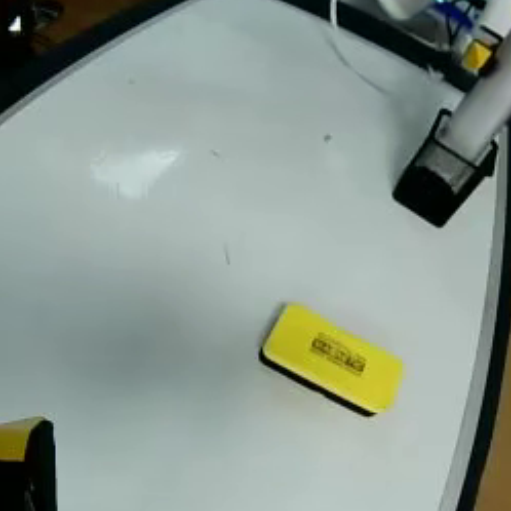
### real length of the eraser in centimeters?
11.1

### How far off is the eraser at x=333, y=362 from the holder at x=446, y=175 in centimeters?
24.3

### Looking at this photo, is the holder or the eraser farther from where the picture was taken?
holder

